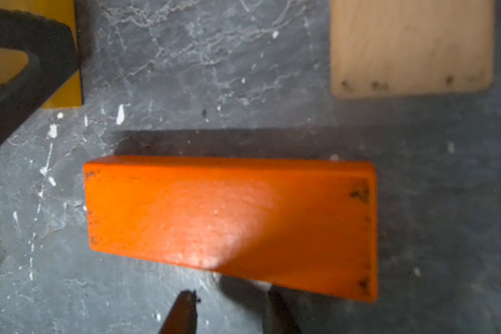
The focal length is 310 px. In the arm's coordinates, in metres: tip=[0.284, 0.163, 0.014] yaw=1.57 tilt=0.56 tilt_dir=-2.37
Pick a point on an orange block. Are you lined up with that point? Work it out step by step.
Orange block: pixel (263, 219)
Going straight down, the gripper lands at: (244, 294)
Error right in the image ~ 0.011 m
Error up in the image ~ 0.029 m
Image right, in the arm's axes = (cos(yaw), sin(yaw)) = (cos(1.57), sin(1.57)) = (0.001, 1.000)
Image up, in the arm's axes = (-sin(yaw), cos(yaw)) = (-1.000, 0.001)
Move = error right * image right + error up * image up = 0.011 * (0.001, 1.000) + 0.029 * (-1.000, 0.001) = (-0.029, 0.011) m
Target = tip + move = (0.284, 0.163) + (-0.029, 0.011) = (0.255, 0.174) m
Distance to move = sqrt((-0.029)**2 + 0.011**2) = 0.031 m
Lined up (within 0.02 m)? 0.031 >= 0.02, so no
